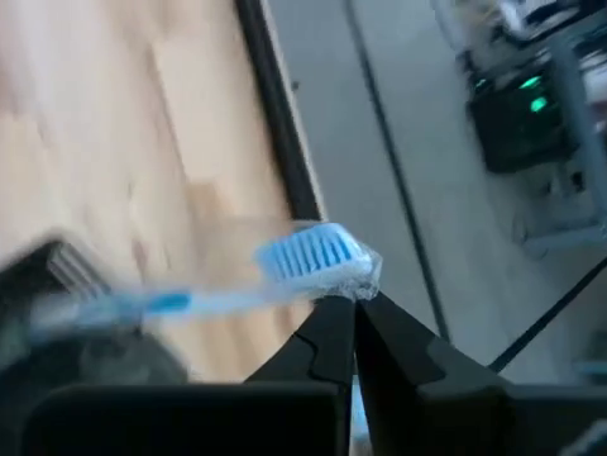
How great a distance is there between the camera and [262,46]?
1.290 ft

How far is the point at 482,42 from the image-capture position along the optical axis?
2978 millimetres

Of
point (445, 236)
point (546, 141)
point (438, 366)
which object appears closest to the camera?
point (438, 366)

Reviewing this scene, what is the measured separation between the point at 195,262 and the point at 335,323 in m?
0.256

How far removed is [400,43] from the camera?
7.390 ft

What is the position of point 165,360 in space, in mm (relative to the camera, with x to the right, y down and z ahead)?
(-69, 66, 206)

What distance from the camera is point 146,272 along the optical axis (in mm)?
294

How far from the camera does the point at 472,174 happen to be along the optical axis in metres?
2.460

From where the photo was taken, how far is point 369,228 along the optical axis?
1.770 meters

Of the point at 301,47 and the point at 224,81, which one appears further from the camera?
the point at 301,47

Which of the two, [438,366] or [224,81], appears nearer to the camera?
[438,366]

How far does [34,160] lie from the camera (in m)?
0.265

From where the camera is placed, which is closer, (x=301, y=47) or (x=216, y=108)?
(x=216, y=108)

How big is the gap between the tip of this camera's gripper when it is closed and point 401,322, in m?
0.030

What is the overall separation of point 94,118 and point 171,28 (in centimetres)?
11.1

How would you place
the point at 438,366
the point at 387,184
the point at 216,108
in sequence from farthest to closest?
the point at 387,184 > the point at 216,108 > the point at 438,366

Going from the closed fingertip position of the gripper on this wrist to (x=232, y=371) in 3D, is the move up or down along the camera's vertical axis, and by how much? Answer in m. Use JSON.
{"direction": "down", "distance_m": 0.093}

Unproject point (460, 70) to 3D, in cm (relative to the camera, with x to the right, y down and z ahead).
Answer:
(104.0, -103.7, 266.9)

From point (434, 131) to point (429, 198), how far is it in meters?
0.432

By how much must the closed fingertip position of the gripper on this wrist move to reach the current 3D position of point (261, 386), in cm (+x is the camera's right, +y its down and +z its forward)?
(-1.7, -0.5, -7.2)

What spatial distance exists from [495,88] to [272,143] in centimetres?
275.1

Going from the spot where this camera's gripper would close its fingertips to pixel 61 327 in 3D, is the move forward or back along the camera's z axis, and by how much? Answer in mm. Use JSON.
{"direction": "forward", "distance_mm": 82}

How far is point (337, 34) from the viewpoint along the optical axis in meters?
1.914

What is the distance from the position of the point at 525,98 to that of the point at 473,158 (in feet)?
1.499

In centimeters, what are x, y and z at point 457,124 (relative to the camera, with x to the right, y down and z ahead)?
(93.9, -62.8, 247.5)

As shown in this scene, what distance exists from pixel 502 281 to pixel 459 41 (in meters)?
1.622

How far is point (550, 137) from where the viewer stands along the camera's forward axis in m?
2.393
